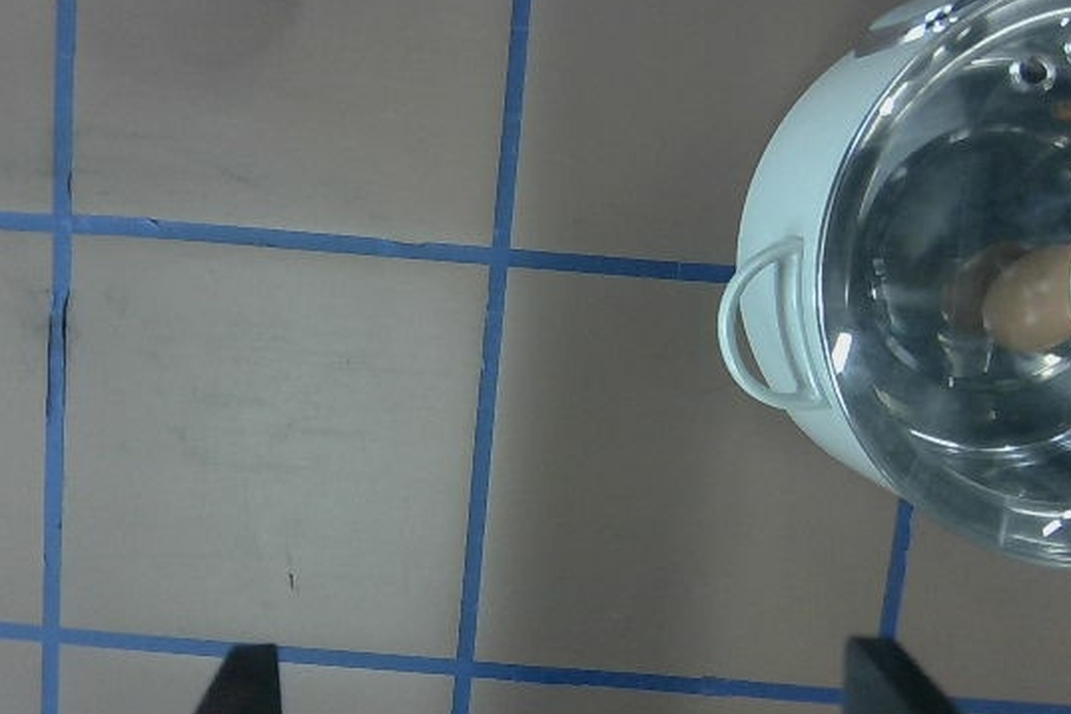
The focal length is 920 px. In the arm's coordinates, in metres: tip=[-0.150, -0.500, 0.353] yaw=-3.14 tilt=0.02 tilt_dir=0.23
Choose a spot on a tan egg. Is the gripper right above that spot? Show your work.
Tan egg: at (1028, 316)
Spot straight below the gripper: (518, 361)
Offset right in the image ≈ 0.239 m
Offset up in the image ≈ 0.033 m
Image right, in the arm's axes = (cos(yaw), sin(yaw)) = (cos(-3.14), sin(-3.14)) = (-1.000, -0.002)
Image up, in the arm's axes = (-sin(yaw), cos(yaw)) = (0.002, -1.000)
Move = offset right × image right + offset up × image up = 0.239 × (-1.000, -0.002) + 0.033 × (0.002, -1.000) = (-0.239, -0.033) m
New position = tip + move = (-0.150, -0.500) + (-0.239, -0.033) = (-0.389, -0.533) m
Length of the move = √((-0.239)² + (-0.033)²) = 0.241 m
Lined up (within 0.02 m)? 0.241 ≥ 0.02, so no
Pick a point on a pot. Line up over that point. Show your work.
Pot: at (922, 288)
Spot straight below the gripper: (518, 361)
Offset right in the image ≈ 0.200 m
Offset up in the image ≈ 0.044 m
Image right, in the arm's axes = (cos(yaw), sin(yaw)) = (cos(-3.14), sin(-3.14)) = (-1.000, -0.002)
Image up, in the arm's axes = (-sin(yaw), cos(yaw)) = (0.002, -1.000)
Move = offset right × image right + offset up × image up = 0.200 × (-1.000, -0.002) + 0.044 × (0.002, -1.000) = (-0.200, -0.044) m
New position = tip + move = (-0.150, -0.500) + (-0.200, -0.044) = (-0.350, -0.544) m
Length of the move = √((-0.200)² + (-0.044)²) = 0.205 m
Lined up already (within 0.02 m)? 0.205 ≥ 0.02, so no
